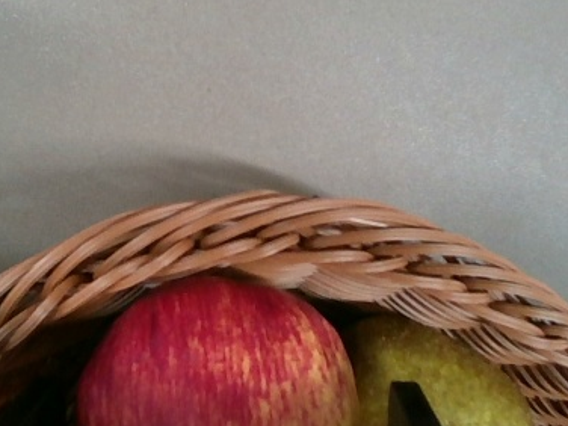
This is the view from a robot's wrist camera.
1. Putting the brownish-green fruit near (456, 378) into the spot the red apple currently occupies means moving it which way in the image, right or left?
left
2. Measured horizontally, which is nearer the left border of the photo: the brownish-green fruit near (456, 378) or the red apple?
the red apple
